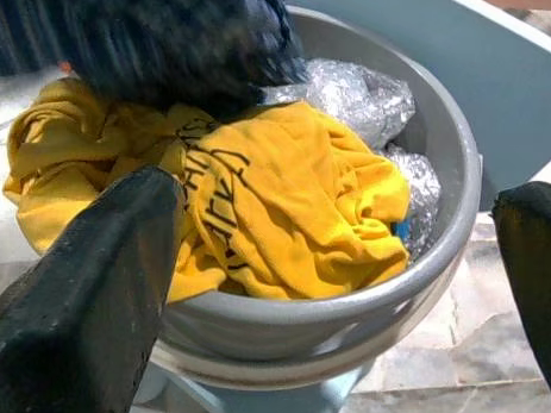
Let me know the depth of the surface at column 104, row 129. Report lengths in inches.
13.4 in
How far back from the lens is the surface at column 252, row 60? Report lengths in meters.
0.329 m
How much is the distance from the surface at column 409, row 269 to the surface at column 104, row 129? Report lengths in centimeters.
23.2 cm
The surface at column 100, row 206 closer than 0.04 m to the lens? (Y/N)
N
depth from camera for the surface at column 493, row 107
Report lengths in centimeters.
43.6 cm
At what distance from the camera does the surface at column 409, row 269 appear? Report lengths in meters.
0.314 m
